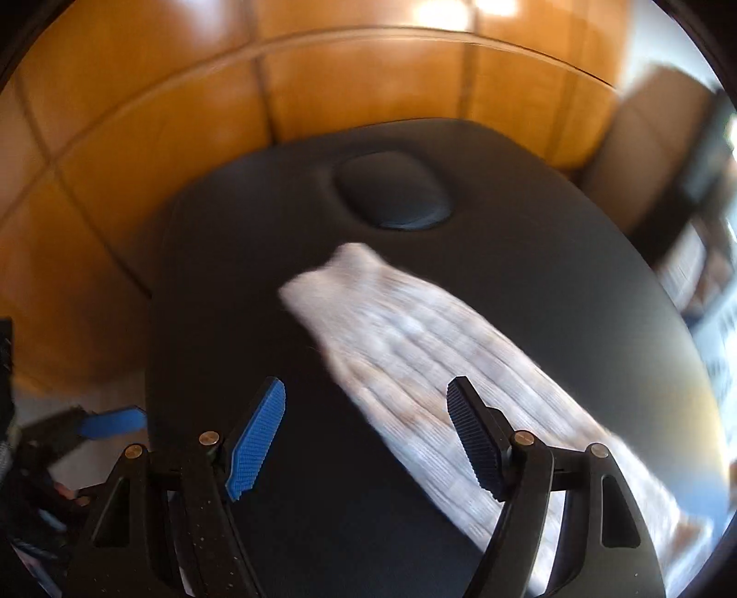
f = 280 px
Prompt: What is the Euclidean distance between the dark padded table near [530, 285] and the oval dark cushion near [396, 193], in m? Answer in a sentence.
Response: A string stretched from the dark padded table near [530, 285] to the oval dark cushion near [396, 193] would measure 0.170 m.

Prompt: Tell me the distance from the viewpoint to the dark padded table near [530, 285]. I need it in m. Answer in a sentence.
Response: The distance from the camera to the dark padded table near [530, 285] is 0.204 m.

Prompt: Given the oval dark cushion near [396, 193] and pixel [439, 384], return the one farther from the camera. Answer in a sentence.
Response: Of the oval dark cushion near [396, 193] and pixel [439, 384], the one with the larger depth is the oval dark cushion near [396, 193].

